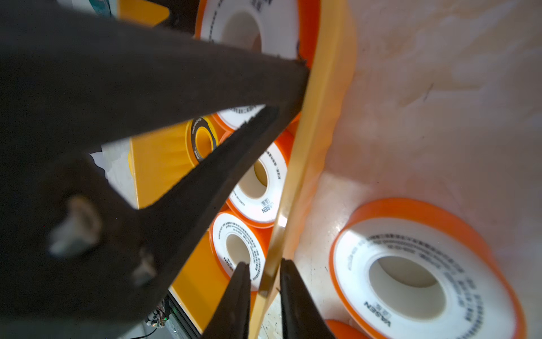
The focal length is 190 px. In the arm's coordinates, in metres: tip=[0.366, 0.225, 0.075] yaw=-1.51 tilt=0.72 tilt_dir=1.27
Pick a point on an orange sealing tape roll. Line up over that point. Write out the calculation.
Orange sealing tape roll: pixel (253, 201)
Going straight down, the gripper lands at: (269, 271)
Offset right in the image: about -0.042 m
Offset up in the image: about 0.013 m
Image right, in the arm's axes = (cos(yaw), sin(yaw)) = (cos(-1.51), sin(-1.51)) = (0.061, -0.998)
Image up, in the arm's axes = (-sin(yaw), cos(yaw)) = (0.998, 0.061)
Move = offset right * image right + offset up * image up = -0.042 * (0.061, -0.998) + 0.013 * (0.998, 0.061) = (0.010, 0.043) m
Target = tip + move = (0.366, 0.225) + (0.010, 0.043) = (0.376, 0.268) m
Length of the move = sqrt(0.010^2 + 0.043^2) = 0.044 m
Already lined up (within 0.02 m)? 0.044 >= 0.02, so no
